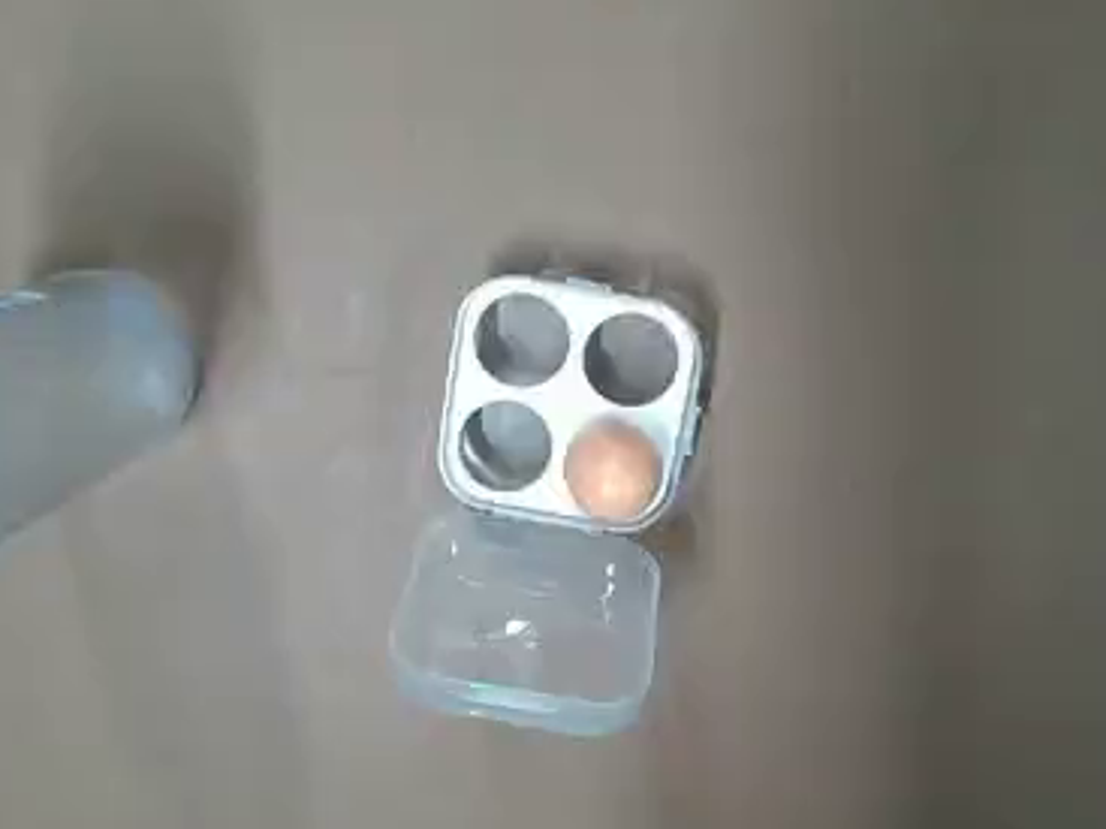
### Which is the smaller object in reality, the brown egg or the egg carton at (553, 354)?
the brown egg

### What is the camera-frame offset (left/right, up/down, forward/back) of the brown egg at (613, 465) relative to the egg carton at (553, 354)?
right by 0.025 m, down by 0.050 m, back by 0.026 m

